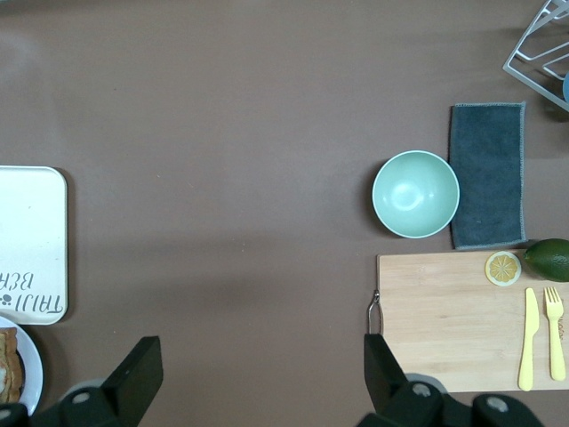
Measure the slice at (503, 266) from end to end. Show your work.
Real span ≈ 5.7 cm
Edge pixels: (490, 280), (515, 256)
Span in the image = √((515 − 490)² + (280 − 256)²) = 35 px
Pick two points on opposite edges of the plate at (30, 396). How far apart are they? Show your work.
Real span ≈ 13.8 cm
Edge pixels: (15, 324), (36, 406)
Span in the image = √((36 − 15)² + (406 − 324)²) = 85 px
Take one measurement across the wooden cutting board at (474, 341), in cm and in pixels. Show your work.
Real span ≈ 23.4 cm
Edge pixels: (472, 252), (476, 391)
Span in the image = √((476 − 472)² + (391 − 252)²) = 139 px
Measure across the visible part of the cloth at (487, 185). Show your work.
Real span ≈ 23.9 cm
Edge pixels: (487, 103), (487, 247)
Span in the image = 247 − 103 = 144 px
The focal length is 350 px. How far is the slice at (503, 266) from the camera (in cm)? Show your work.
Distance from the camera = focal length × real span ÷ span in the image = 350 × 5.7 ÷ 35 = 57.0 cm
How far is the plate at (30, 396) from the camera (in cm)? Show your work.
Distance from the camera = focal length × real span ÷ span in the image = 350 × 13.8 ÷ 85 = 56.8 cm
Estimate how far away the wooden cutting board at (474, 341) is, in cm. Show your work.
Distance from the camera = focal length × real span ÷ span in the image = 350 × 23.4 ÷ 139 = 58.9 cm
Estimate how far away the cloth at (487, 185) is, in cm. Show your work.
Distance from the camera = focal length × real span ÷ span in the image = 350 × 23.9 ÷ 144 = 58.1 cm
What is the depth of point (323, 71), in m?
0.56
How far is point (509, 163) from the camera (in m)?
0.57
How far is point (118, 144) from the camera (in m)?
0.57
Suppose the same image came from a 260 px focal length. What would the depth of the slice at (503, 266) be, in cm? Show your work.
Distance from the camera = focal length × real span ÷ span in the image = 260 × 5.7 ÷ 35 = 42.3 cm
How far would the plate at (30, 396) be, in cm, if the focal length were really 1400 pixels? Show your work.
Distance from the camera = focal length × real span ÷ span in the image = 1400 × 13.8 ÷ 85 = 227.3 cm
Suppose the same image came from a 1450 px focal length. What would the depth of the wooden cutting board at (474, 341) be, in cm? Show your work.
Distance from the camera = focal length × real span ÷ span in the image = 1450 × 23.4 ÷ 139 = 244.1 cm
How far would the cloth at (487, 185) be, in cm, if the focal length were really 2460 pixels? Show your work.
Distance from the camera = focal length × real span ÷ span in the image = 2460 × 23.9 ÷ 144 = 408.3 cm
